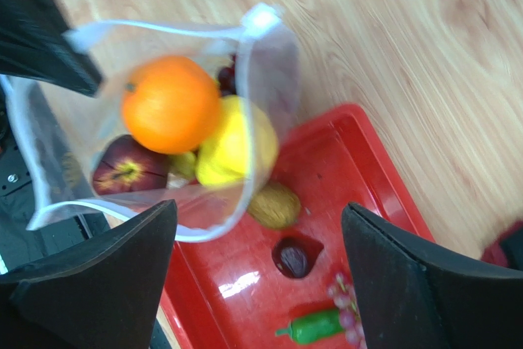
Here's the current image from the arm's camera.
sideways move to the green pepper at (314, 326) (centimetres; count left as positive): -6.6
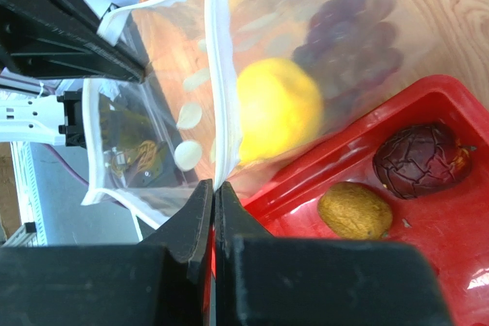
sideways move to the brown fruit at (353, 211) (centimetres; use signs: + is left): -13.5
